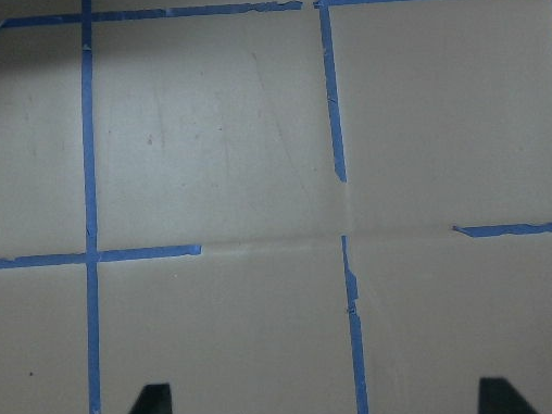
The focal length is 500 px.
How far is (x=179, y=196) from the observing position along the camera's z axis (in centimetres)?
48.0

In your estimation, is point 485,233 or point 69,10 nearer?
point 485,233

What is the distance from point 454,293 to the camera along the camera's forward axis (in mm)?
462

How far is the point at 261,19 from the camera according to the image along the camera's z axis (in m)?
0.506

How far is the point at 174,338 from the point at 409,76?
337mm

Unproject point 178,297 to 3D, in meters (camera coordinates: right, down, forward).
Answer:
(-0.090, 0.083, 0.466)

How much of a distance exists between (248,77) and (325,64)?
7.8cm

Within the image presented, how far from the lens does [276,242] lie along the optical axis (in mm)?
472

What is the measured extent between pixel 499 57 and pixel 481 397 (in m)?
0.443

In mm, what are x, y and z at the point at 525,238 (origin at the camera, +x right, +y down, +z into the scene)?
(236, 30, 469)

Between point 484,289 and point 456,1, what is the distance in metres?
0.290

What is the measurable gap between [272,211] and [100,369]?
212 mm

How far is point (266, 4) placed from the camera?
20.02 inches

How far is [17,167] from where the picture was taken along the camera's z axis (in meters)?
0.487

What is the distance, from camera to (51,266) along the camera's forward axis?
472 mm

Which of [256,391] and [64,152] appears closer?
[256,391]

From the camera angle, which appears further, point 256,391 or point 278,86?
point 278,86

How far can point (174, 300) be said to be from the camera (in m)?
0.465

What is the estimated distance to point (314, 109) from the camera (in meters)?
0.491

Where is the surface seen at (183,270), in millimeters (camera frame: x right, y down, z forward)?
(-86, 59, 469)

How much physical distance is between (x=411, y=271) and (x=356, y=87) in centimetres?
18.6
